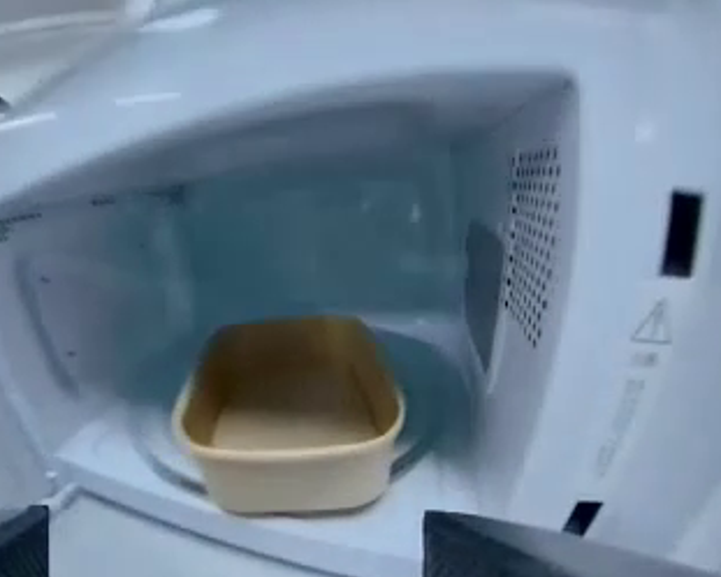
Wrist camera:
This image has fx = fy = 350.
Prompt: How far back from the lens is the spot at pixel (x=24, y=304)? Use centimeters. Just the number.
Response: 16.8

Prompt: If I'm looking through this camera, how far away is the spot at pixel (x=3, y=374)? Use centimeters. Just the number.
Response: 14.7

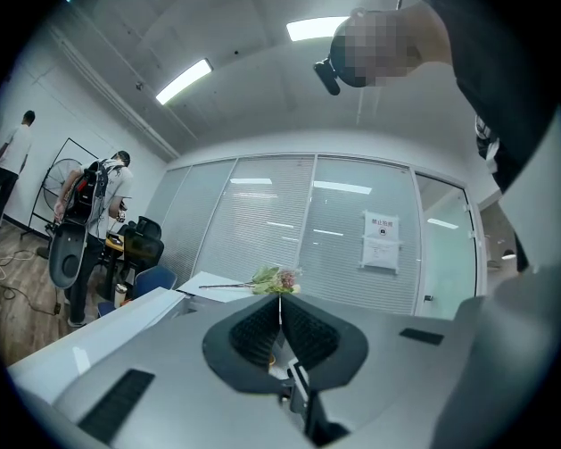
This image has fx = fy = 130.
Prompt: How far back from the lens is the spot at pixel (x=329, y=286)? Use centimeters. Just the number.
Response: 104.7

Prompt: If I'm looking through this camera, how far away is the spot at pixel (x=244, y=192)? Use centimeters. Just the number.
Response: 164.7

